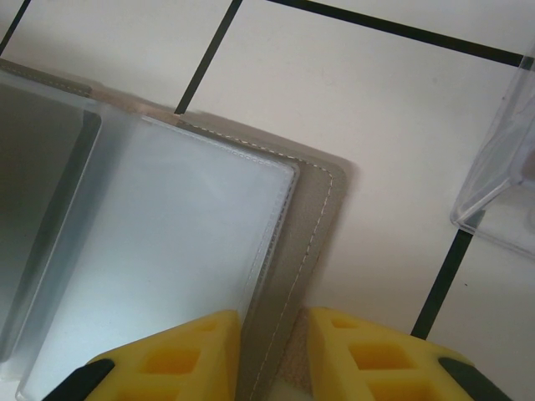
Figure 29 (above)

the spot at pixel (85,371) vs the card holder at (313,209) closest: the spot at pixel (85,371)
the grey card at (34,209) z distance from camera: 115 millimetres
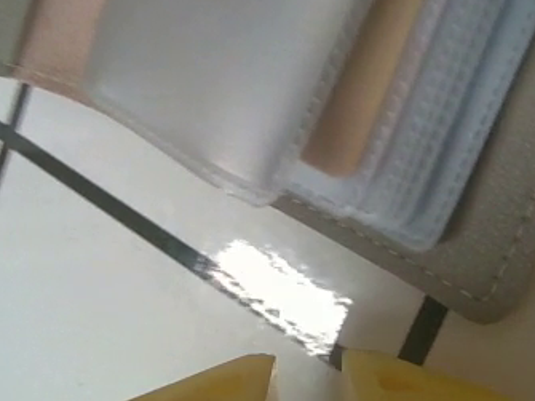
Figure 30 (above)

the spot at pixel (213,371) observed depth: 86 millimetres
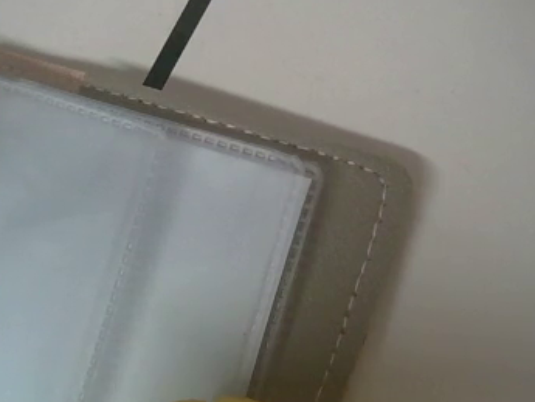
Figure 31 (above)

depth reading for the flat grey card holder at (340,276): 97 millimetres
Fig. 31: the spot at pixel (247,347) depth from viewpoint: 94 millimetres
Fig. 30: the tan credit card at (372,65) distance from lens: 84 millimetres
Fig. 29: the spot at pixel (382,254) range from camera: 93 millimetres
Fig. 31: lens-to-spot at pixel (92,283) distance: 96 millimetres
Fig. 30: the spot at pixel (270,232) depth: 108 millimetres
